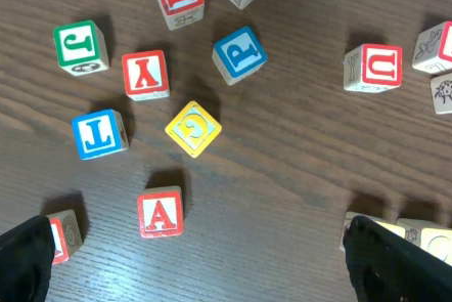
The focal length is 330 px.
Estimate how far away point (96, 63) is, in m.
0.248
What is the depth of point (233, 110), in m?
0.267
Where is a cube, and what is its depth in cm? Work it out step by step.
Pixel: (238, 51)
Endpoints: (218, 68), (259, 43)
Span in pixels = sqrt((259 - 218)^2 + (68 - 43)^2) = 48 px
Physical span: about 3.5 cm
Distance = focal length * physical span / span in pixels = 330 * 3.5 / 48 = 24.1 cm
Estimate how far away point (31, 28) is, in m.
0.269
